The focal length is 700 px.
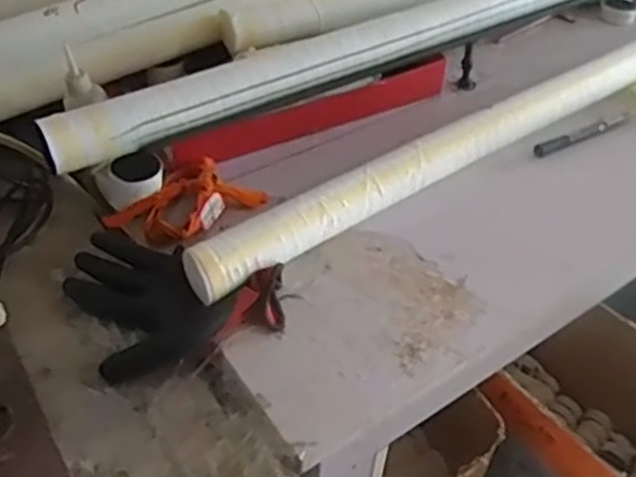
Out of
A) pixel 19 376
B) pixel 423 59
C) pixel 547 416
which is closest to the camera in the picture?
pixel 19 376

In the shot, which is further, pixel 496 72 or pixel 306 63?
pixel 496 72

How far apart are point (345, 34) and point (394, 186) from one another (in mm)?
179

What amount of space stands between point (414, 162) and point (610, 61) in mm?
363

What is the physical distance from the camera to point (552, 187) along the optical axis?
0.794 metres

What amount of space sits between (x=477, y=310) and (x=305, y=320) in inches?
6.10

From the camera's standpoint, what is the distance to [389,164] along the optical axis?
710 mm

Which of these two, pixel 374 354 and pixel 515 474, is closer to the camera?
pixel 374 354

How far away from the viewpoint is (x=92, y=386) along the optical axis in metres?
0.589

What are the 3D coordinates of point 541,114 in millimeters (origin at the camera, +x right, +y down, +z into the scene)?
(263, -146, 816)

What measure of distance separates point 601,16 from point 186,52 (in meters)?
0.657

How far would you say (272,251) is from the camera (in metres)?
0.622

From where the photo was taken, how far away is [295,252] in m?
0.648

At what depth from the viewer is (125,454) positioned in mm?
546

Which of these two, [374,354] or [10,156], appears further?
[10,156]

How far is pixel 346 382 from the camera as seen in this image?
57.1 centimetres

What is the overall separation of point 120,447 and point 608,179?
0.579 m

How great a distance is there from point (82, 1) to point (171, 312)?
15.70 inches

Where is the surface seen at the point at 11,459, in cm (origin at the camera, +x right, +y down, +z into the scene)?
(-22.6, 16.2, 52.8)

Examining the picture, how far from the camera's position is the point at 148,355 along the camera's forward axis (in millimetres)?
597

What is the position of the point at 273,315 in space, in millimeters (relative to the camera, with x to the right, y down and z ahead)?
(-38, 65, 607)

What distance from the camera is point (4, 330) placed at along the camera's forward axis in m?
0.599

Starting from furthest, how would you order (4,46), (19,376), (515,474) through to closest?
(515,474) > (4,46) > (19,376)
